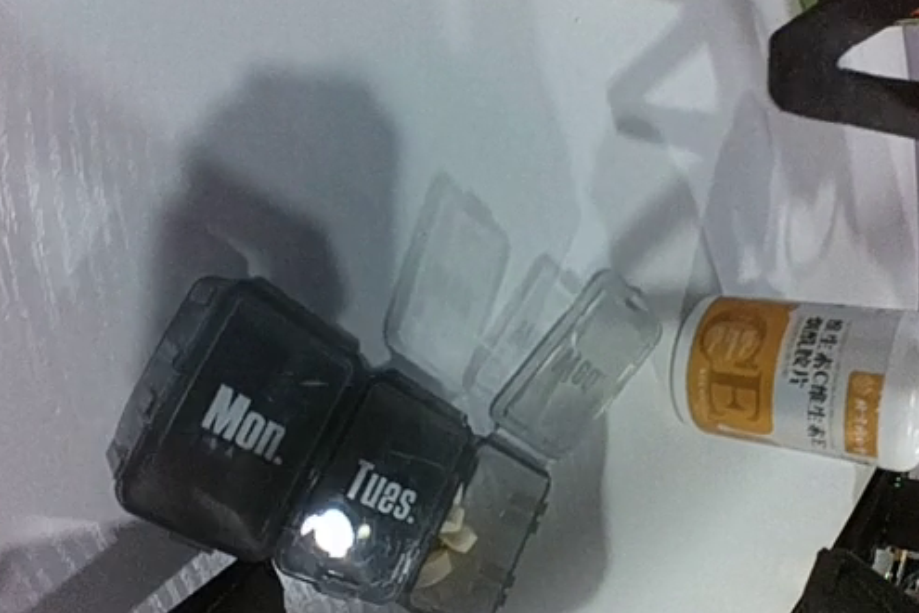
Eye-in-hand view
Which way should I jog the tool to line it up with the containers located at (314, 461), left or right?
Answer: left
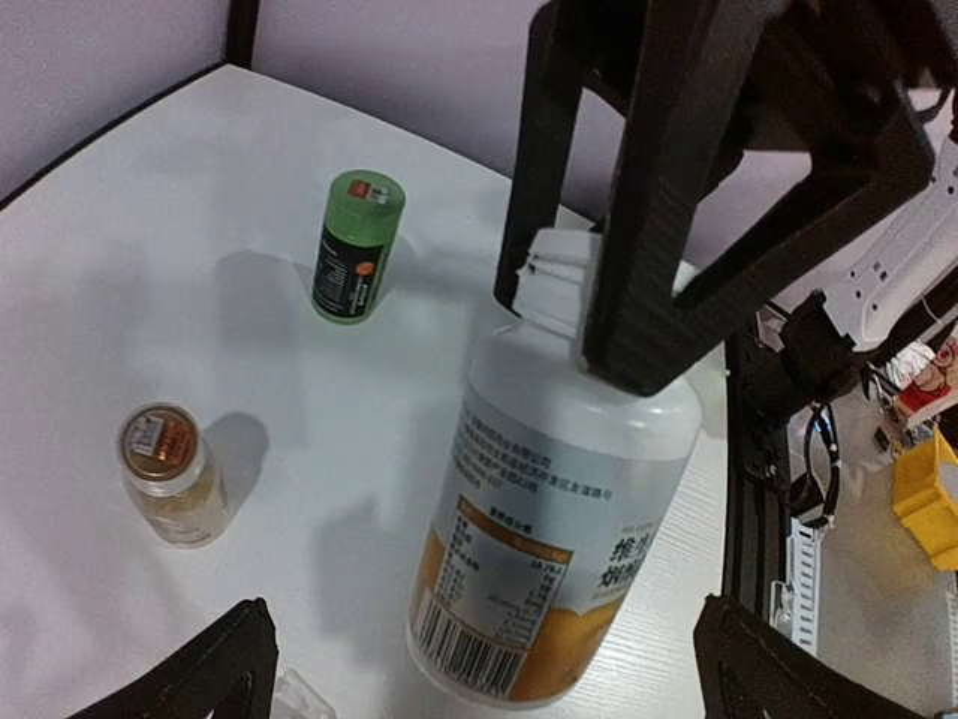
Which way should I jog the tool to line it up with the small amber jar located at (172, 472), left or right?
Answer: left
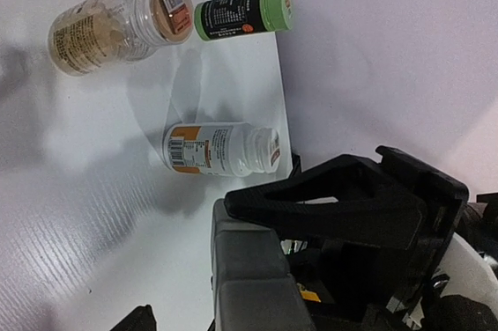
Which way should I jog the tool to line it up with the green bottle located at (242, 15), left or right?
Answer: left
